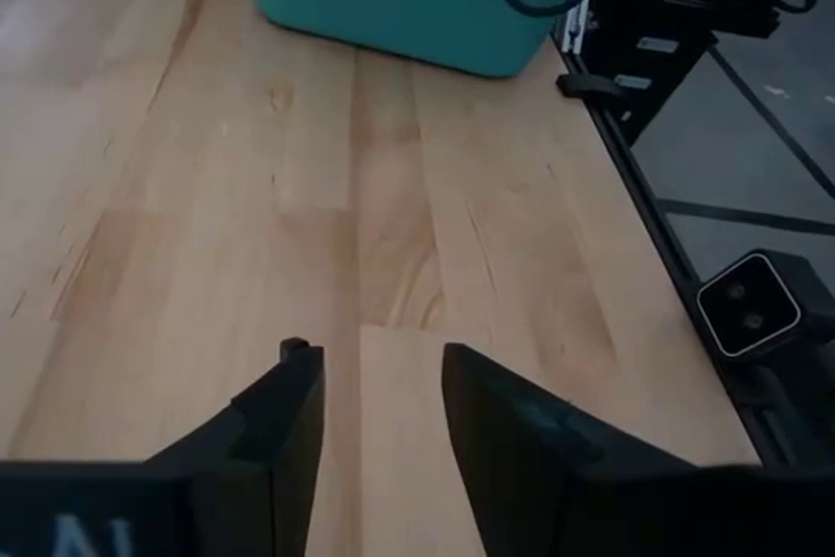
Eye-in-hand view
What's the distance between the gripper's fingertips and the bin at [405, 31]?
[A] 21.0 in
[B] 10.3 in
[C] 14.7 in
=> C
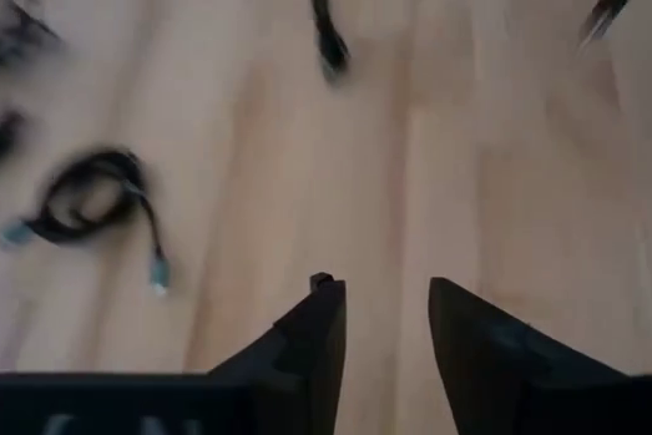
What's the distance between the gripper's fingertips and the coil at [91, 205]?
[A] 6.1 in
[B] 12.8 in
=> B
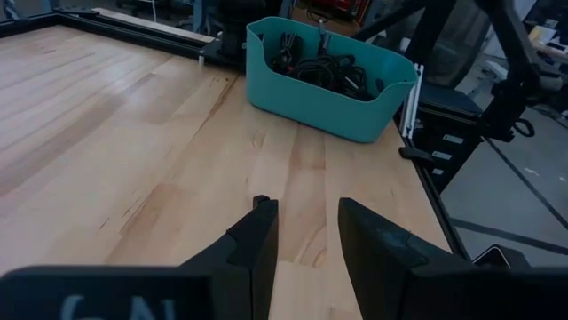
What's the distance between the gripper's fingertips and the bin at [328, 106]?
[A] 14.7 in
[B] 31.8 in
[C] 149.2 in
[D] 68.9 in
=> A
